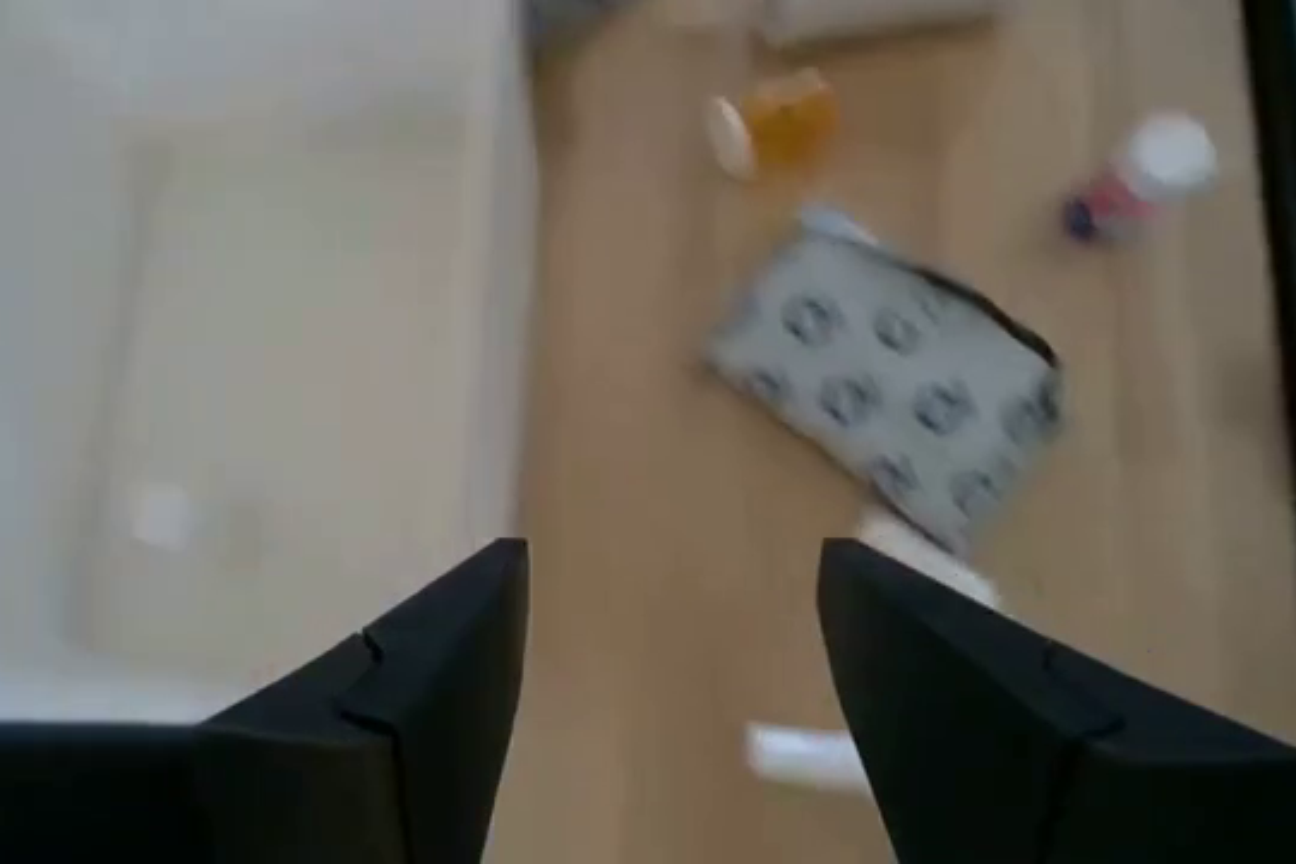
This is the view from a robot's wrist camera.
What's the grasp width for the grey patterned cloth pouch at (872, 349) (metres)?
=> 0.11 m.
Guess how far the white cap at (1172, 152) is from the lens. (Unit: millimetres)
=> 400 mm.
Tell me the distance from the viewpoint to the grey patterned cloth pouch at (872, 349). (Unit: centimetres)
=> 42 cm.
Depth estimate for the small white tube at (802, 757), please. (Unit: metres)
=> 0.39 m.
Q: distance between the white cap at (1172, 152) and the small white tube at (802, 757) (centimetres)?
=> 37 cm.
